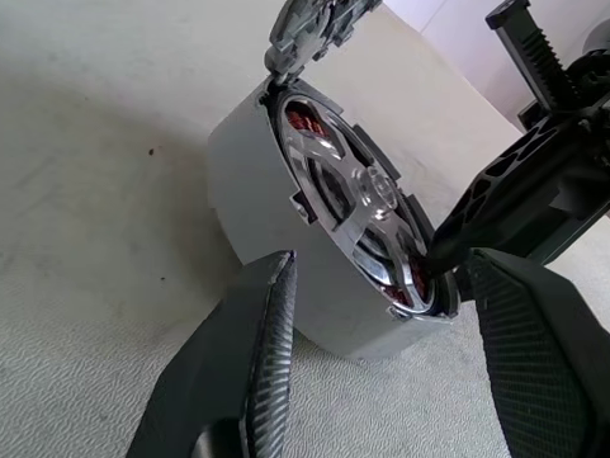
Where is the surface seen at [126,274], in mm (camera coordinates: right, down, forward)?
(-47, 12, 135)

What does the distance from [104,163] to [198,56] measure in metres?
0.11

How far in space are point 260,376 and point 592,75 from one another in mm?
165

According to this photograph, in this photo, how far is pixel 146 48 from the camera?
0.736 feet

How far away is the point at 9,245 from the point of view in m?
0.12

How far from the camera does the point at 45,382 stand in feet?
0.35

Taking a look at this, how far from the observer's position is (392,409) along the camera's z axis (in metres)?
0.15

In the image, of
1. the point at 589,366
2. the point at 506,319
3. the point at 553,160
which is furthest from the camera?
the point at 553,160

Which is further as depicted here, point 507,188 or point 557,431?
point 507,188

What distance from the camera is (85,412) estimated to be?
10.6 centimetres

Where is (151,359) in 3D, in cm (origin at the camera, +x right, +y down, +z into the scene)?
(-3.7, 3.2, 12.2)

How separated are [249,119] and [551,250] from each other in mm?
113

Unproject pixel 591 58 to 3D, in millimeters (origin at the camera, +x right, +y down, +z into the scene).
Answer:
(103, -61, 171)

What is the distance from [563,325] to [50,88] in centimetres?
17.0

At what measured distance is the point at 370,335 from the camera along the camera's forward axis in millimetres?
150

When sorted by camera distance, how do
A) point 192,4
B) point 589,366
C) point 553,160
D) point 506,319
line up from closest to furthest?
1. point 589,366
2. point 506,319
3. point 553,160
4. point 192,4

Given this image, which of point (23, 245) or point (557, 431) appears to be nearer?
point (557, 431)

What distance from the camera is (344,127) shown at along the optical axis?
0.645 feet

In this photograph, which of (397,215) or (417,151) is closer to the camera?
(397,215)

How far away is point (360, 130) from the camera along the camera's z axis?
0.696ft

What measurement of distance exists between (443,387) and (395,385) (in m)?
0.02

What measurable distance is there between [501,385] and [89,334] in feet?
0.30

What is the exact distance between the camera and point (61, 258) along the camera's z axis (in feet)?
0.42
